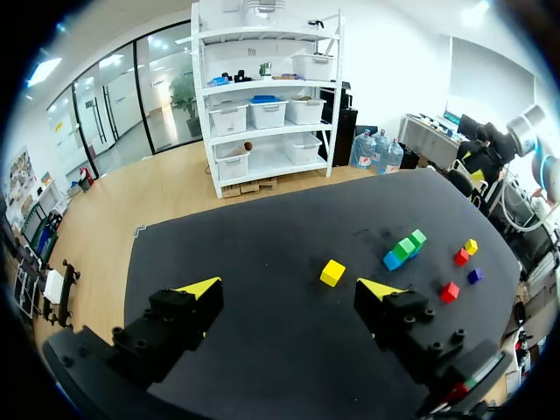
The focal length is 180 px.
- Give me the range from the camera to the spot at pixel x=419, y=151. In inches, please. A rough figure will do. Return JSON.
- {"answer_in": 93}
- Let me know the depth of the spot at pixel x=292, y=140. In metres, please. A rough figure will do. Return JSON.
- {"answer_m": 1.68}
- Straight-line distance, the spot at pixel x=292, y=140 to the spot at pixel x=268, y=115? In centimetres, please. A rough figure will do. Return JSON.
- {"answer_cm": 45}
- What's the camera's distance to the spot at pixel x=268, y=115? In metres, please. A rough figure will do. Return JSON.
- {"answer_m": 1.28}
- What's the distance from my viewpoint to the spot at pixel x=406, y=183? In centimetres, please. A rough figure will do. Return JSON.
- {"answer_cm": 55}
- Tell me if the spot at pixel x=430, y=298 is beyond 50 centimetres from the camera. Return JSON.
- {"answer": false}
